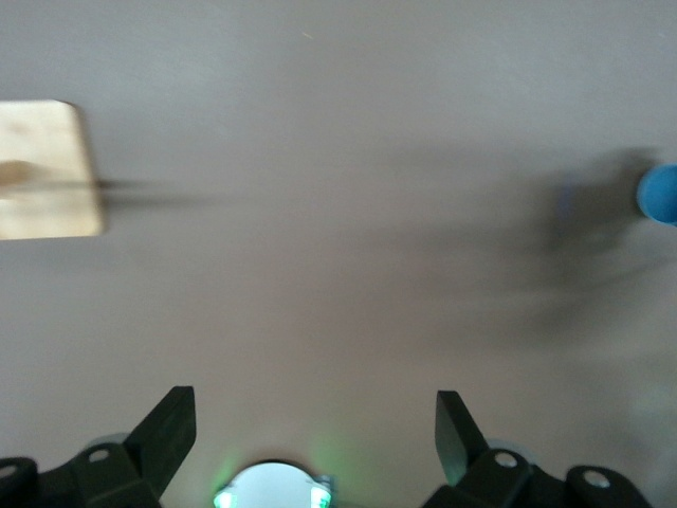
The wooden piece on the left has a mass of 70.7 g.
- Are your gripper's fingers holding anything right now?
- No, there is nothing between the fingers.
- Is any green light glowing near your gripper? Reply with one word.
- Yes
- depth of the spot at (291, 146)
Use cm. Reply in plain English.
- Approximately 50.9 cm.
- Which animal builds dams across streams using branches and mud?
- Beavers build dams across streams with branches and mud.
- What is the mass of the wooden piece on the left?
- 70.7 g
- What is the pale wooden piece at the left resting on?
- a plain grey surface
